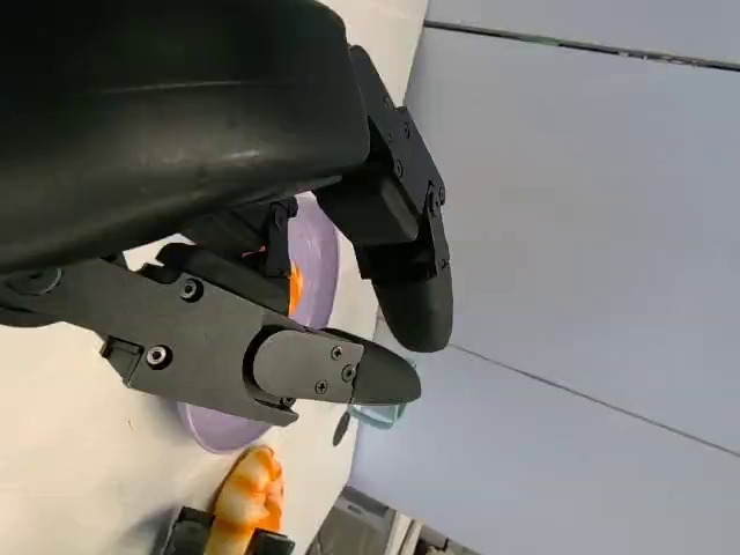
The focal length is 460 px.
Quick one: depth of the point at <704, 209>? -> 44.8 cm
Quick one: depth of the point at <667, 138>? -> 44.3 cm
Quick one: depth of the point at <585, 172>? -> 48.5 cm
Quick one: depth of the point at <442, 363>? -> 64.8 cm
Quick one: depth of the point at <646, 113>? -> 44.4 cm
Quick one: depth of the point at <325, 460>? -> 65.3 cm
